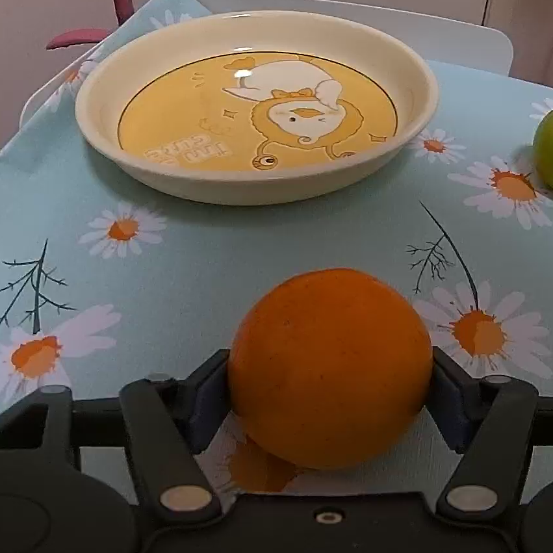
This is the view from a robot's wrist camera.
- In this photo, which way must the cream bowl located at (x=347, y=47) travel vertically to reach the large orange located at (x=329, y=366): up or down?
= down
- In terms of width, is the large orange located at (x=329, y=366) larger than 30 mm? True or false?
= true
- The large orange located at (x=329, y=366) stays put; to reach it, must the cream bowl located at (x=347, y=47) move farther from the camera or closer to it?
= closer
